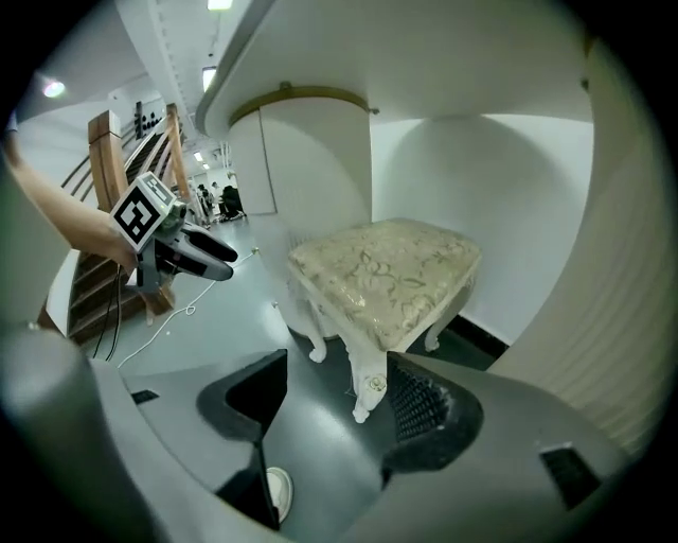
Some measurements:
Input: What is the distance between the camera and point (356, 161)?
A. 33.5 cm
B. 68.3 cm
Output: A
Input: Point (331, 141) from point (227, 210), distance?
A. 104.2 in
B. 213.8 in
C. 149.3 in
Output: C
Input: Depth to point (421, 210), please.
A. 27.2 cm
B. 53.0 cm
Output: B
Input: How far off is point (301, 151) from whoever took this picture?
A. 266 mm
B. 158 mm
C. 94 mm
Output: A
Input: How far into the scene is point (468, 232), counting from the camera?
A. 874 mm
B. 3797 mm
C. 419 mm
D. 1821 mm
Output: C
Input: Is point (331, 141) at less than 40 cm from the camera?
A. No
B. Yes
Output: B
